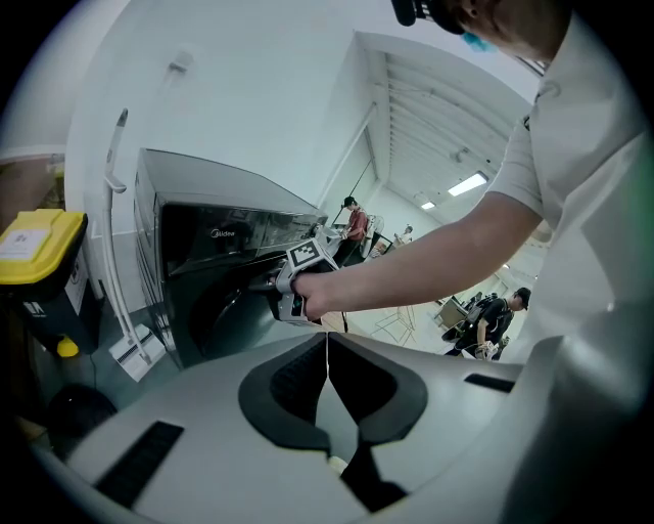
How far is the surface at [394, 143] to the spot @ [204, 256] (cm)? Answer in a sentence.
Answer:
They're about 380 cm apart.
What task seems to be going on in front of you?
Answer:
A person seems to be using a hand-held gripper at the front of a Midea appliance.
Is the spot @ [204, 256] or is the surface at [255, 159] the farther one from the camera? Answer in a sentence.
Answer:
The surface at [255, 159] is the more distant one.
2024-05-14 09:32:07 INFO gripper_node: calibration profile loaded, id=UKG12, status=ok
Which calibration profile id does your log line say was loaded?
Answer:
UKG12
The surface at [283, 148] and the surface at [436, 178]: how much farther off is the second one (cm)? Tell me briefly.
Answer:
Around 172 cm, I think.
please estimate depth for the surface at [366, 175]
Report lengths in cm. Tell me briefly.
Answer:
Estimated at 363 cm.
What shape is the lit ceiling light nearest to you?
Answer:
Rectangular
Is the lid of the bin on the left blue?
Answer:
No, the lid is yellow.
